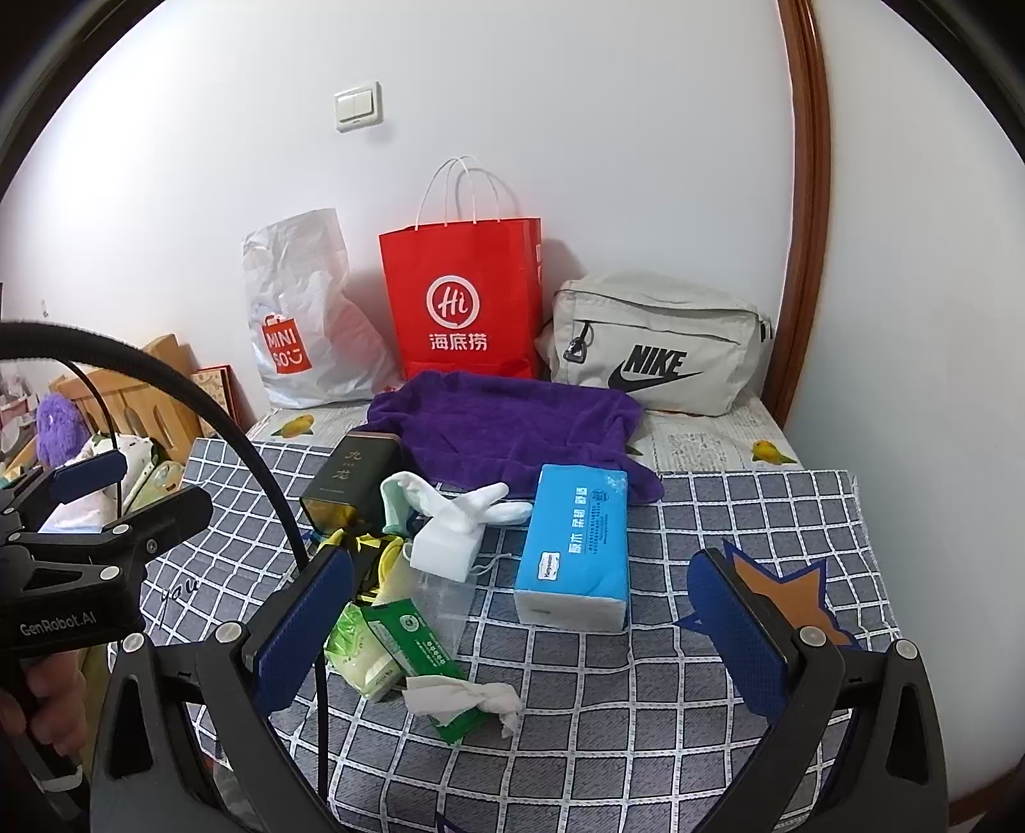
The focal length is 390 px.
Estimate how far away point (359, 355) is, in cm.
59.2
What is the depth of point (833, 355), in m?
0.521
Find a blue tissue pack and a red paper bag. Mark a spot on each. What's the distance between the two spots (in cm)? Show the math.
Blue tissue pack: pixel (574, 574), depth: about 28.8 cm
Red paper bag: pixel (464, 284), depth: about 54.3 cm
Difference in the image plane: about 35.0 cm
Depth difference = 54.3 - 28.8 = 25.5 cm
Straight-line distance = sqrt(difference in the image plane^2 + depth difference^2) = sqrt(35.0^2 + 25.5^2) = 43.3 cm
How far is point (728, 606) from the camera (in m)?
0.077
